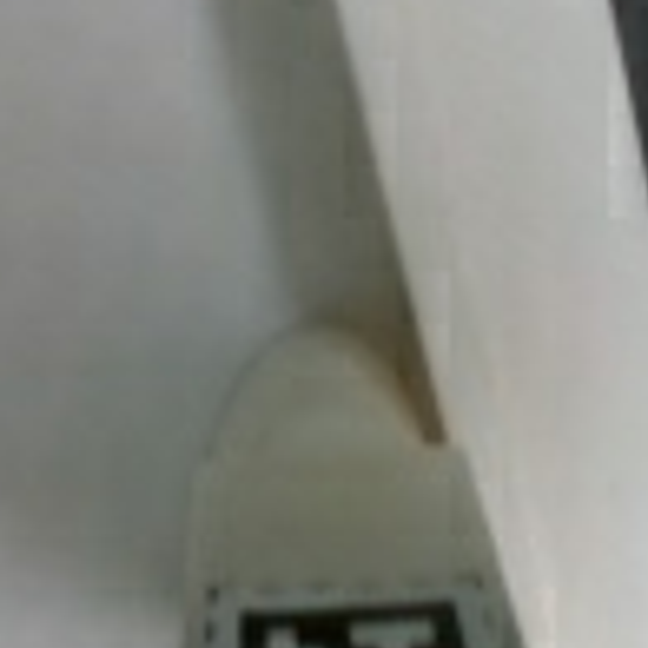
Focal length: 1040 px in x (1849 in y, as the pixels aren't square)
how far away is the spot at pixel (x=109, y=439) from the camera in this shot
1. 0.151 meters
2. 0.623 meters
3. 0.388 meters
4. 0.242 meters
1. 0.151 meters
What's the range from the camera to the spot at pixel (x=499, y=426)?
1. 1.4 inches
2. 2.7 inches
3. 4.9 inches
3. 4.9 inches
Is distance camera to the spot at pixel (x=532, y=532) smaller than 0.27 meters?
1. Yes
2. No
1. Yes
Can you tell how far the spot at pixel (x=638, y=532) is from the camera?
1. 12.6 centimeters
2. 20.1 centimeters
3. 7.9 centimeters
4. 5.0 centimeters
1. 12.6 centimeters
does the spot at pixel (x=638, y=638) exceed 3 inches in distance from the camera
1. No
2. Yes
2. Yes
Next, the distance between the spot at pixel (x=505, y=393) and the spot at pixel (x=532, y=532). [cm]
1.0 centimeters
